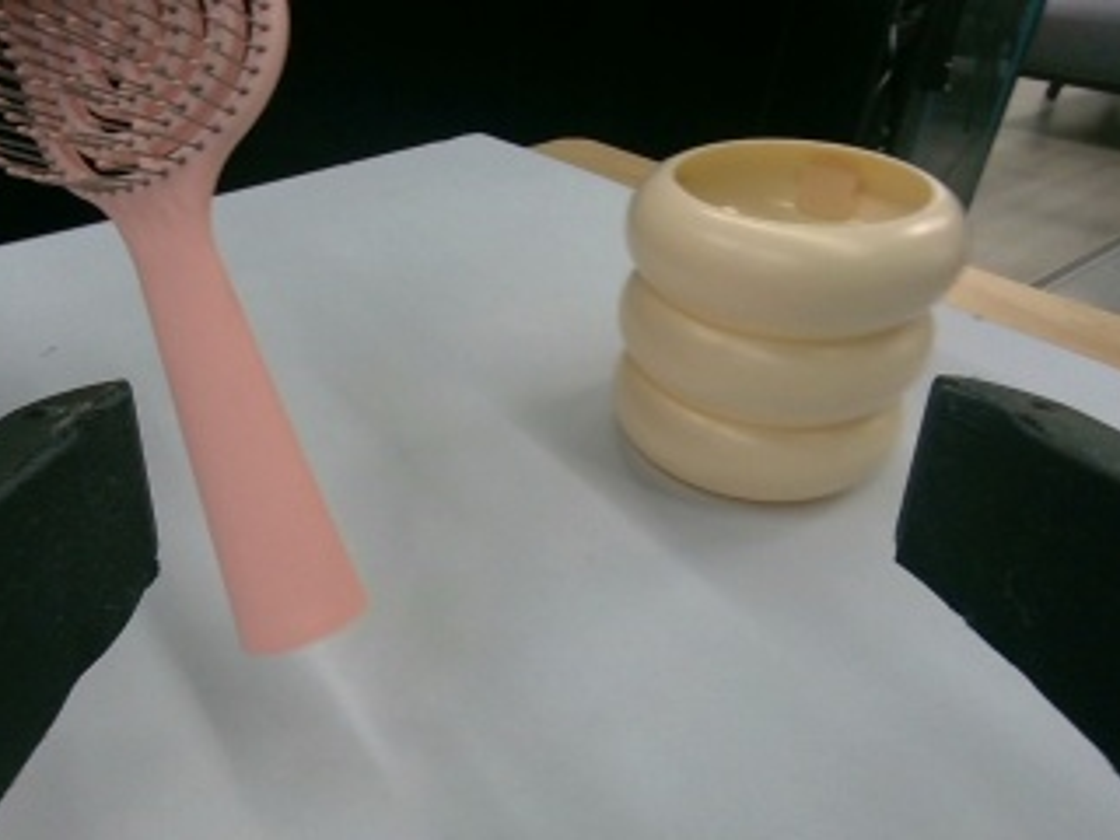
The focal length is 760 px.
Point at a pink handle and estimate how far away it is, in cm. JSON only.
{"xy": [295, 586], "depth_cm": 17.1}
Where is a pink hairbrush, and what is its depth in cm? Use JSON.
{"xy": [120, 85], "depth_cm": 16.4}
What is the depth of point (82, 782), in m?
0.19
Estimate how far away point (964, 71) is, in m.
1.41
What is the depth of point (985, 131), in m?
1.68
